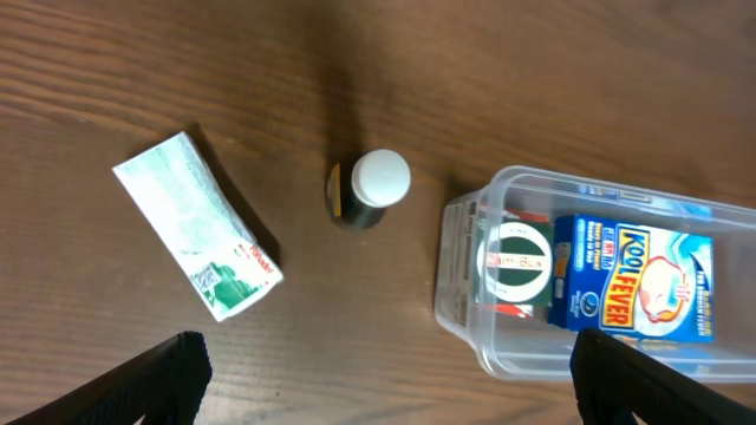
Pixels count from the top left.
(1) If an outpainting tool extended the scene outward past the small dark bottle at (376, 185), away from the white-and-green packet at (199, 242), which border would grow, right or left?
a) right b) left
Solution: a
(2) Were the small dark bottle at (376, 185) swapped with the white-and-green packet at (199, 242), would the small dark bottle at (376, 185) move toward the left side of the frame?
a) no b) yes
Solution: b
